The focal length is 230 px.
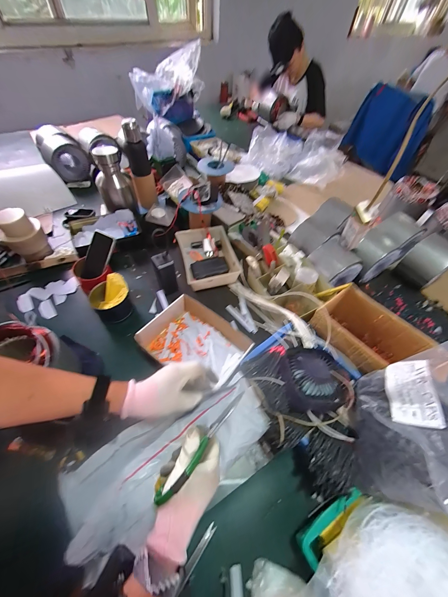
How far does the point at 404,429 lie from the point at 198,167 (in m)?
1.067

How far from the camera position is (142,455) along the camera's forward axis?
415mm

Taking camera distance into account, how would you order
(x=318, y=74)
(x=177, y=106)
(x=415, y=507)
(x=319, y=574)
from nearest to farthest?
1. (x=319, y=574)
2. (x=415, y=507)
3. (x=177, y=106)
4. (x=318, y=74)

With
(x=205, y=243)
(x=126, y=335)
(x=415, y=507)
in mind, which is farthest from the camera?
(x=205, y=243)

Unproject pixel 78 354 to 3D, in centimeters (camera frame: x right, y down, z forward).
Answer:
(-37.3, 14.3, 59.3)

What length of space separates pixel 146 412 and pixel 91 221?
2.484ft

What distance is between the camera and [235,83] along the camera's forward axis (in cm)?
185.6

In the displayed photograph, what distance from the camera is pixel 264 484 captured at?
18.55 inches

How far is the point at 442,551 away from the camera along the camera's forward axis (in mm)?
316

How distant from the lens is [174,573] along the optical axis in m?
0.263

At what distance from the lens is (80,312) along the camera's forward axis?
0.677 m

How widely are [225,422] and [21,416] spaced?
298 mm

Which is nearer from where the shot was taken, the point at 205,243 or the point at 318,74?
the point at 205,243

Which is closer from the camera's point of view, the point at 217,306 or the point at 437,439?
the point at 437,439

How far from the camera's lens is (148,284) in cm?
77.7

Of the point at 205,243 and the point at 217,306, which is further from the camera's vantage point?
the point at 205,243

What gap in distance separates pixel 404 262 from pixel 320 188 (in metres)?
0.569

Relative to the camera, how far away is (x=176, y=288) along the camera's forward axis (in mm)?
785

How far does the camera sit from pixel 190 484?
0.317 m

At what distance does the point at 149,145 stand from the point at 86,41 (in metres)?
1.171

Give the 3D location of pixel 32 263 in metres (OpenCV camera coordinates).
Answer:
(-0.621, -0.115, 0.753)

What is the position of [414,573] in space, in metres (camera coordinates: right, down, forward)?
(0.242, 0.350, 0.295)

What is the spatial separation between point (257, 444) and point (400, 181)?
108.2cm
